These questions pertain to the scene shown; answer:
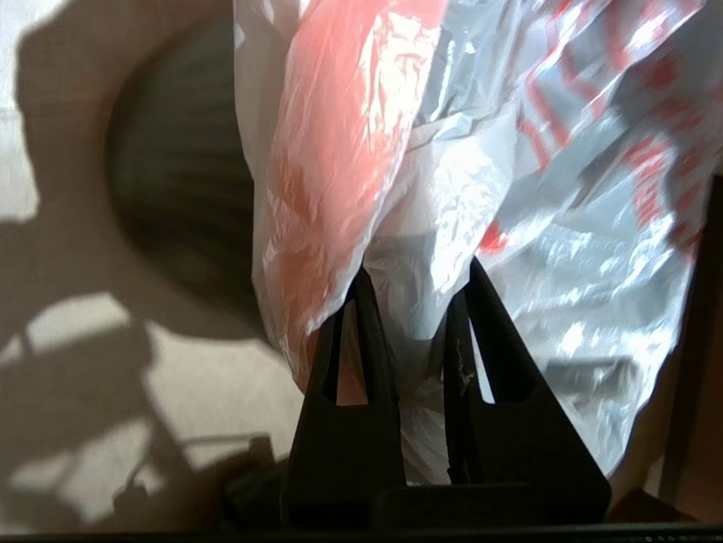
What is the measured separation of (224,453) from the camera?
1.557ft

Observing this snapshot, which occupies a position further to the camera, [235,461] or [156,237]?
[235,461]

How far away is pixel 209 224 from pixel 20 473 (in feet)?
0.797

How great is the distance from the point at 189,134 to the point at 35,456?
11.03 inches

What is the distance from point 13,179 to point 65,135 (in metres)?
0.045

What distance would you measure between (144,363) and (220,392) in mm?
78

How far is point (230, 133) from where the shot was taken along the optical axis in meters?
0.400

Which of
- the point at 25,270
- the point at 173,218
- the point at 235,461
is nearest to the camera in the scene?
the point at 25,270

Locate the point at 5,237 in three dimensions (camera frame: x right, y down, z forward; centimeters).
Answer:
(-24.5, -2.3, 33.3)

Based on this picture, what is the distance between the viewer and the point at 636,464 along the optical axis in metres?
1.049

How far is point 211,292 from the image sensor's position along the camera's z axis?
0.426 m

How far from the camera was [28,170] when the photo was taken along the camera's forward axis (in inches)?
13.02

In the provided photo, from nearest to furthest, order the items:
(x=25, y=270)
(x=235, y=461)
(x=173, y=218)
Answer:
(x=25, y=270)
(x=173, y=218)
(x=235, y=461)

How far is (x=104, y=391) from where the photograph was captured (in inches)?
15.59

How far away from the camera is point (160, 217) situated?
387 millimetres

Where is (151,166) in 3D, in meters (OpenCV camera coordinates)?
(-0.161, -0.080, 0.373)

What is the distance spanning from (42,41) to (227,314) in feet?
0.789

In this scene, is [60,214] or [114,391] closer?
[60,214]

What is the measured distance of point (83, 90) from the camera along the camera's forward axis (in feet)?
1.106

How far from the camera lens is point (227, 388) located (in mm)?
460

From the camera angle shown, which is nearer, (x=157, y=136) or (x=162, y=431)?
(x=157, y=136)

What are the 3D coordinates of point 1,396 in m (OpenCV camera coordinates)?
(-0.265, 0.092, 0.355)

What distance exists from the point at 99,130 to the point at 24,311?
14.1 cm
